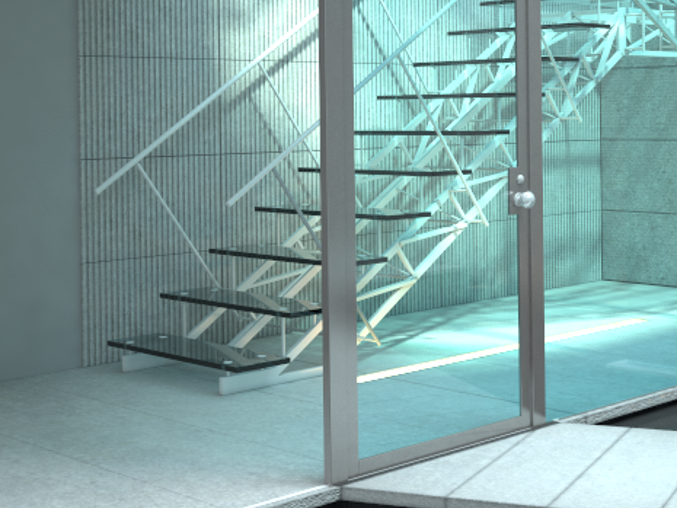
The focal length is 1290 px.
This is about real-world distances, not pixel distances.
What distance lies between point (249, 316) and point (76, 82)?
1.29m

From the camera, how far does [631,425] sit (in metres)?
4.22

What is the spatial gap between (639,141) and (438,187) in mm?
965

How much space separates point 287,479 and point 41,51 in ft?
7.34

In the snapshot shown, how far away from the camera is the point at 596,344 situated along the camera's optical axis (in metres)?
4.18

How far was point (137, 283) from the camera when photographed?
17.6 feet

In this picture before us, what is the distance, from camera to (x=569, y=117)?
4.03 metres

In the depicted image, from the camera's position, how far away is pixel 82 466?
3786mm

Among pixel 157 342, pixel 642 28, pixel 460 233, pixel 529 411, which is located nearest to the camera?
pixel 460 233

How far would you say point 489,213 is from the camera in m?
3.82

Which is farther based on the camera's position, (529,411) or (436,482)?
(529,411)

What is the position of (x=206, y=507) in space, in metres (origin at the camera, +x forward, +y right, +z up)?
(3.35, -0.32, -0.62)

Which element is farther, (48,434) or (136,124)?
(136,124)

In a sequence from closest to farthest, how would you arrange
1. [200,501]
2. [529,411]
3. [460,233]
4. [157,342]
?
1. [200,501]
2. [460,233]
3. [529,411]
4. [157,342]

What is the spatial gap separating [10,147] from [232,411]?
1393mm

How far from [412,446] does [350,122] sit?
0.93m

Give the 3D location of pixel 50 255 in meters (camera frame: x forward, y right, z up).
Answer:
(5.12, -1.09, 0.00)

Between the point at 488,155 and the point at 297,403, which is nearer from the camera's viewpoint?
the point at 488,155

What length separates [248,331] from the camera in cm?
509

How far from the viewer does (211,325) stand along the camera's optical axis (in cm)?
562

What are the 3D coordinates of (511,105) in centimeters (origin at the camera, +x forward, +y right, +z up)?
(385, 52, 45)

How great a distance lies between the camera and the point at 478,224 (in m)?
3.79

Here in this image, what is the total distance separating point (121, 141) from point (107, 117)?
121 millimetres
